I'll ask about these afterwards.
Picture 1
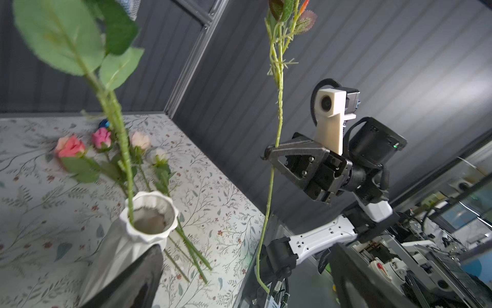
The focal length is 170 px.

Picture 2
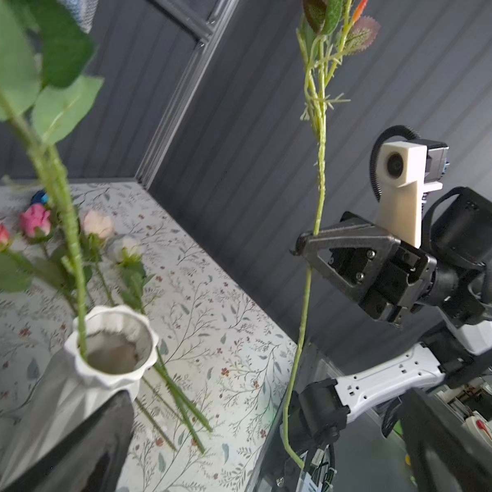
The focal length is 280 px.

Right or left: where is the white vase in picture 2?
Left.

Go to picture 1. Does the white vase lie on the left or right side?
Left.

